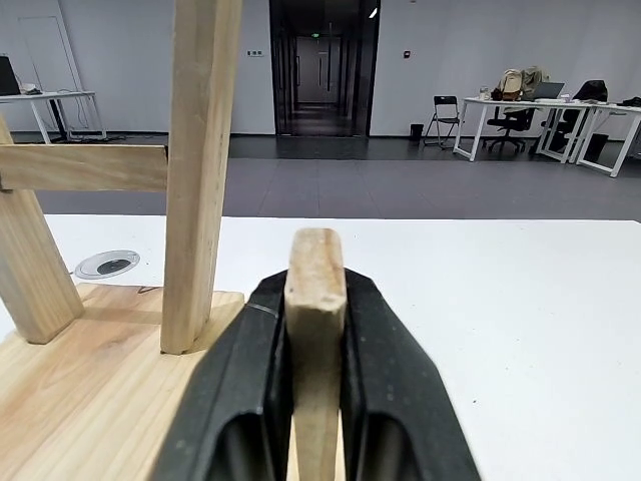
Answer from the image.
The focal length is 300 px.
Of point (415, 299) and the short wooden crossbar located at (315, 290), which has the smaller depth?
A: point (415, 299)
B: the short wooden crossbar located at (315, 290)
B
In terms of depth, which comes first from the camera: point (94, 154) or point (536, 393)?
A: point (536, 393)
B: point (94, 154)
B
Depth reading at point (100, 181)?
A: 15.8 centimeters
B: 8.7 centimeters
A
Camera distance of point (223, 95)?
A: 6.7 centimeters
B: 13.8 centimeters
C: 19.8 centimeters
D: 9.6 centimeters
B
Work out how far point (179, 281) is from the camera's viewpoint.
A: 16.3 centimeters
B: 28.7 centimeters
A
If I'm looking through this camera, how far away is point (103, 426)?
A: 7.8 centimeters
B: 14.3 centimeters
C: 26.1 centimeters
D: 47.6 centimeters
B
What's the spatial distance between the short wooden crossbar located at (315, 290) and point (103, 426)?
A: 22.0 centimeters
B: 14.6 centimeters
B
